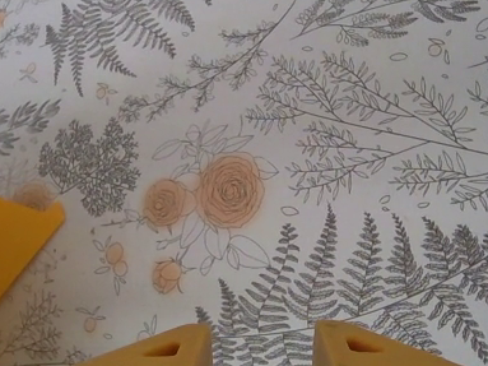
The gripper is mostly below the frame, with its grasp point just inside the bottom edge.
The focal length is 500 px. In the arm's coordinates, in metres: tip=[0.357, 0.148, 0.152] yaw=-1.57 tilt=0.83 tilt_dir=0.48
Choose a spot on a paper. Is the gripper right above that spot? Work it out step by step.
Paper: at (305, 91)
Where the gripper would land: (409, 320)
Error right in the picture ≈ -0.043 m
Error up in the picture ≈ 0.111 m
Picture right, in the arm's axes = (cos(yaw), sin(yaw)) = (cos(-1.57), sin(-1.57)) = (0.001, -1.000)
Picture up, in the arm's axes = (-sin(yaw), cos(yaw)) = (1.000, 0.001)
Move = error right × picture right + error up × picture up = -0.043 × (0.001, -1.000) + 0.111 × (1.000, 0.001) = (0.111, 0.043) m
New position = tip + move = (0.357, 0.148) + (0.111, 0.043) = (0.468, 0.191) m
Length of the move = √(0.111² + 0.043²) = 0.119 m
Lined up (within 0.02 m)? 0.119 ≥ 0.02, so no
